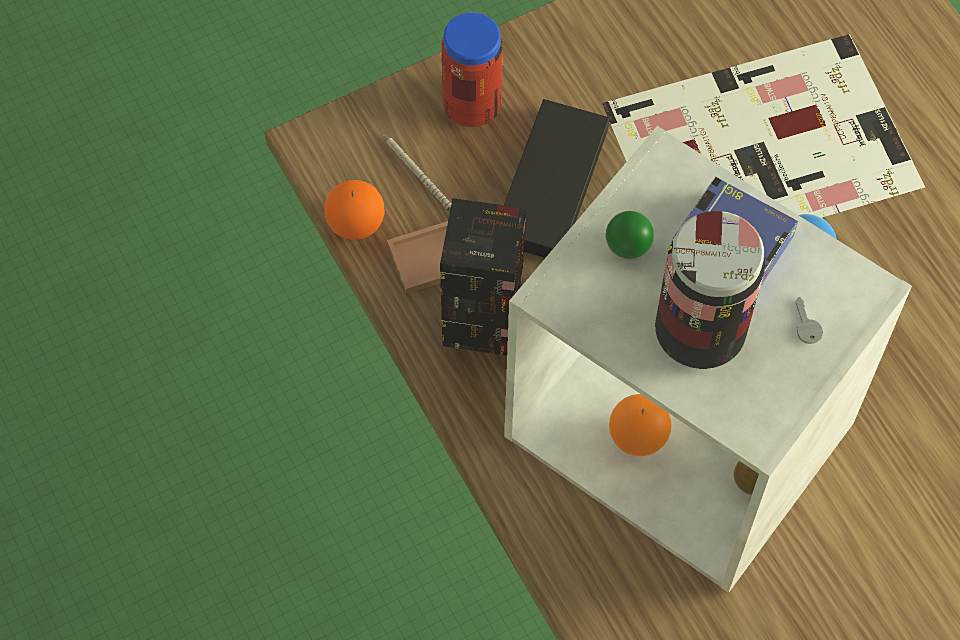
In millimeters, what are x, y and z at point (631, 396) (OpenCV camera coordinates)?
(151, 76, 2005)

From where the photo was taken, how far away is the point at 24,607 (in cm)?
293.4

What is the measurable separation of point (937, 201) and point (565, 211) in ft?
1.33

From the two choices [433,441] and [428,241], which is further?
[433,441]

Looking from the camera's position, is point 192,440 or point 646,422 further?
point 192,440

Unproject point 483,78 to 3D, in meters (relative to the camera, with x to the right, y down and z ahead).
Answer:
(0.004, -0.255, 2.123)

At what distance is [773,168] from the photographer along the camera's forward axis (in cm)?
218.9

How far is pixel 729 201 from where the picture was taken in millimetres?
1787

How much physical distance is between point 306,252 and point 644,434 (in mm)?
1311

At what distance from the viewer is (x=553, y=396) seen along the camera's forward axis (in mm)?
2057

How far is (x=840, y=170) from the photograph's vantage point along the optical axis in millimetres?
2188

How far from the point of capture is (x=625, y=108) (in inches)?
87.50

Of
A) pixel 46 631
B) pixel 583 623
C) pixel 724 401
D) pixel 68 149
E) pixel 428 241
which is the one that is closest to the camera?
pixel 724 401

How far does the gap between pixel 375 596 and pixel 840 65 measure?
3.693ft

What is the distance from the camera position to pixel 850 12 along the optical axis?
2281mm

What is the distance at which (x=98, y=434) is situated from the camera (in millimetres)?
3057

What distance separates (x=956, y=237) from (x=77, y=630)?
4.728 feet
